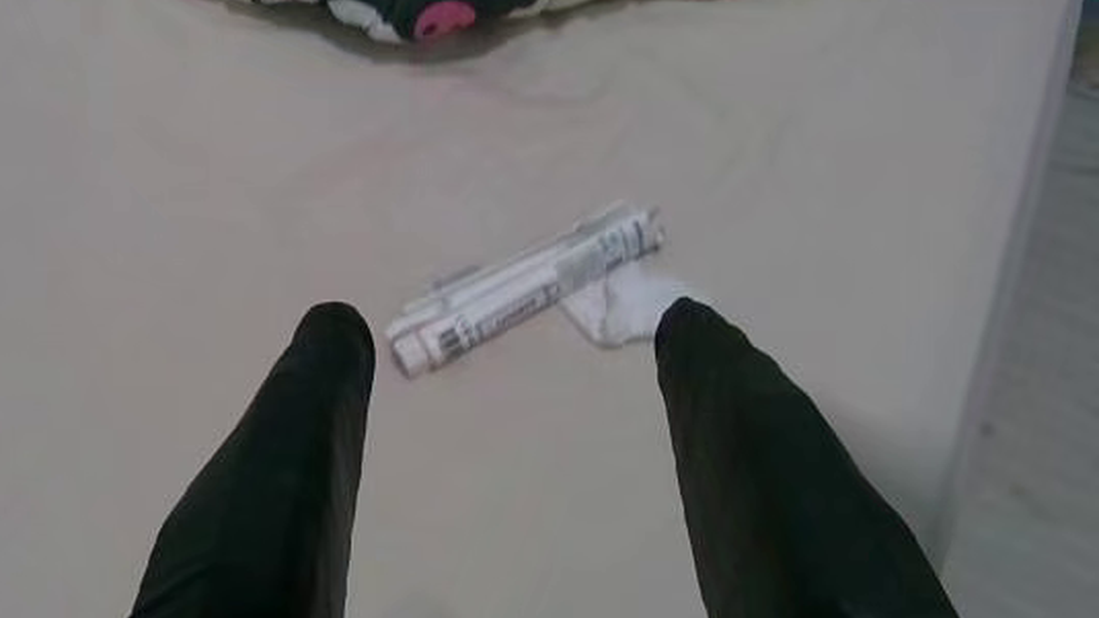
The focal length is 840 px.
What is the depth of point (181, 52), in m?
0.52
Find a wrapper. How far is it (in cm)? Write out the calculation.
Position in the image: (524, 290)
Edge pixels: (391, 351), (648, 214)
Size in the image = √((648 − 391)² + (351 − 214)²) = 291 px
Physical size ≈ 14.2 cm
Depth = focal length × physical size / size in the image = 840 × 14.2 / 291 = 41.0 cm
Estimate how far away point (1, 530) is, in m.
0.34
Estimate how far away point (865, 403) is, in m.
0.37
